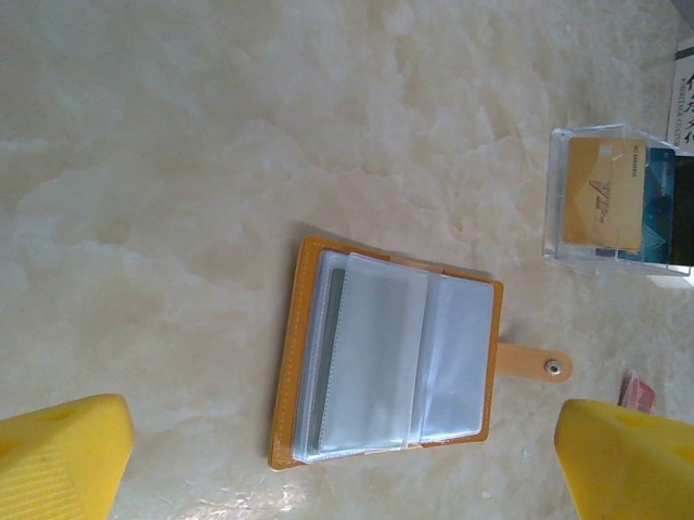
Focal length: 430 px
Distance from the jaw tips to the sleeves located at (396, 358) along the approach axis?

110 mm

Does the sleeves located at (396, 358) appear on the left or right relative to the tool tip?

right

